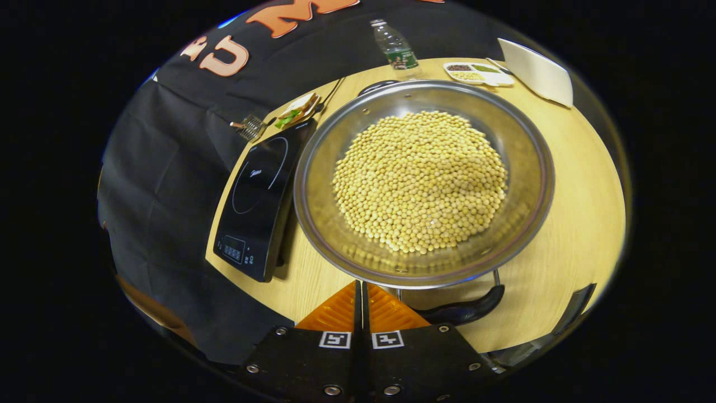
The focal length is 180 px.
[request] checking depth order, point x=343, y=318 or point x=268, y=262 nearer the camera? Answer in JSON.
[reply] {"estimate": "point x=343, y=318"}
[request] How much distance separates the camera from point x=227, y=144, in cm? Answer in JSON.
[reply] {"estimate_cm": 78.8}
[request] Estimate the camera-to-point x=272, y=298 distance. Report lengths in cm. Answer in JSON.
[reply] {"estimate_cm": 27.2}
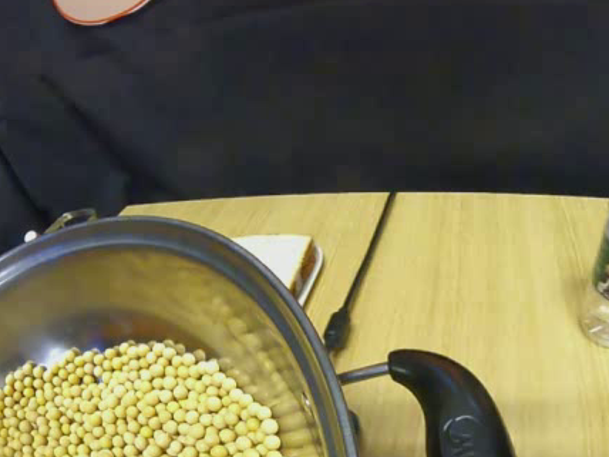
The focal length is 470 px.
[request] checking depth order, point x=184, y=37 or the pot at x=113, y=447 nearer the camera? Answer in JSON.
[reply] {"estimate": "pot at x=113, y=447"}
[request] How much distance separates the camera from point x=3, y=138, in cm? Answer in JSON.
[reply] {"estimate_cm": 64.1}
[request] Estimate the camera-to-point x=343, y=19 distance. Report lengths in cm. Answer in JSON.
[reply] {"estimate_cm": 48.7}
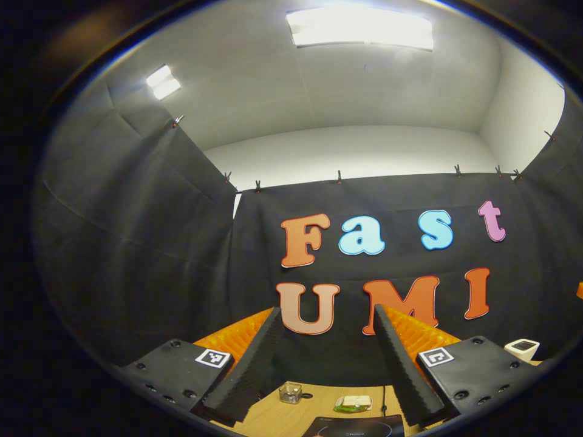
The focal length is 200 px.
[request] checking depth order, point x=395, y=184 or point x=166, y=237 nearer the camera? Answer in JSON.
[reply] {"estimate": "point x=166, y=237"}
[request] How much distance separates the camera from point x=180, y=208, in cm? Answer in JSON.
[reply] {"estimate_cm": 73.2}
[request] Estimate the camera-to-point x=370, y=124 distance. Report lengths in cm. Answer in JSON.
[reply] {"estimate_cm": 206.9}
